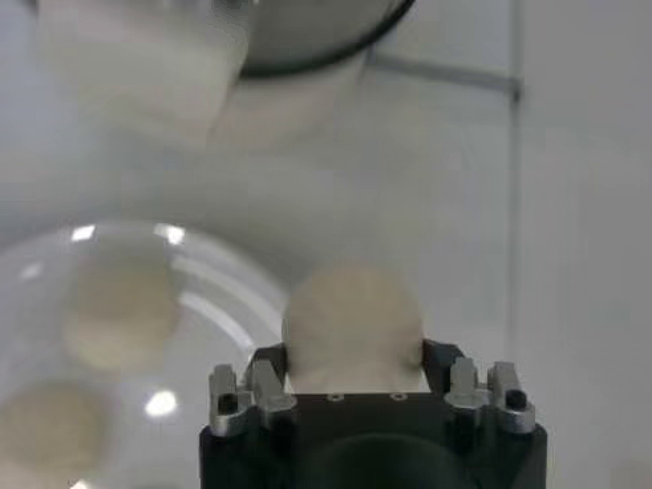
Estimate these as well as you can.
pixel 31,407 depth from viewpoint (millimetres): 318
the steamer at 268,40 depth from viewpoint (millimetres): 247
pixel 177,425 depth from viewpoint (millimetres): 341
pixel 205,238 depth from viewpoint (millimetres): 345
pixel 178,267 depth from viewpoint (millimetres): 348
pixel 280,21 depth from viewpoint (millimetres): 252
